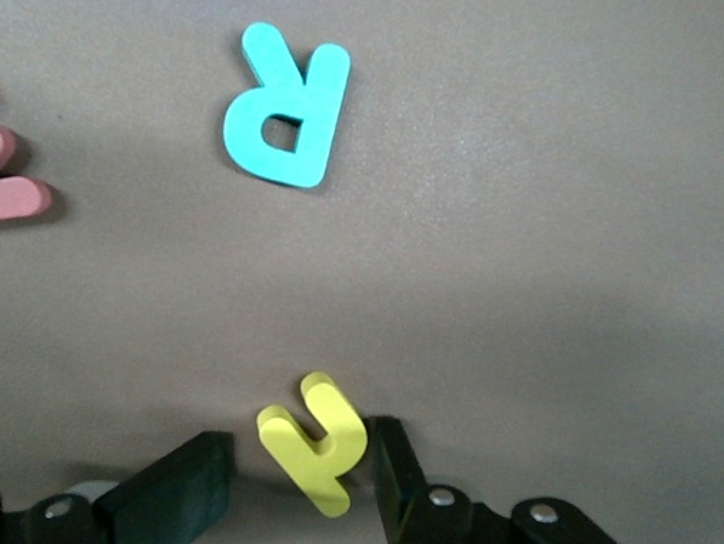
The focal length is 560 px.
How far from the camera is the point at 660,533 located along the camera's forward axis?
185 millimetres

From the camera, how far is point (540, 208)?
6.09 inches

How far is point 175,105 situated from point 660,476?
181 millimetres

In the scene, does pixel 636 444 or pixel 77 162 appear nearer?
pixel 77 162

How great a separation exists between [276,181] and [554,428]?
10.9 centimetres

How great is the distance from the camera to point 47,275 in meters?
0.126

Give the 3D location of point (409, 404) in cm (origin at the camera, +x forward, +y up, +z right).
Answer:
(15.5, -3.6, 1.3)

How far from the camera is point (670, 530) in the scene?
186 millimetres

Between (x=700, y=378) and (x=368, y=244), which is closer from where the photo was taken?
(x=368, y=244)

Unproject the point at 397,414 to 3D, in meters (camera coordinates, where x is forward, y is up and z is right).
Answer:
(0.155, -0.039, 0.009)

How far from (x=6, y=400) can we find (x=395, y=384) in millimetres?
97

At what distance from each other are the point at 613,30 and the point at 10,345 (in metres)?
0.174

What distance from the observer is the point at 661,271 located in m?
0.168

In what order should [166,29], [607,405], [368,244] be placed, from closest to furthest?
[166,29]
[368,244]
[607,405]

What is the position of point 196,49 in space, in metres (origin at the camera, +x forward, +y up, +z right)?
(0.126, 0.052, -0.039)

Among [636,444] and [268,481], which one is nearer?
[268,481]

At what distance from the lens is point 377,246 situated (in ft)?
0.476

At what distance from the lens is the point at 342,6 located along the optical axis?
13.3 centimetres

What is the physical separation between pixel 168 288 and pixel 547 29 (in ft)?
0.389

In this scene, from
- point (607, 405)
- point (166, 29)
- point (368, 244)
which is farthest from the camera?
point (607, 405)

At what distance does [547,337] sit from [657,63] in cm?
8.2

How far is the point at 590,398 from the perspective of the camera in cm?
16.9

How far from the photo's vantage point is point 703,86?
0.161 meters
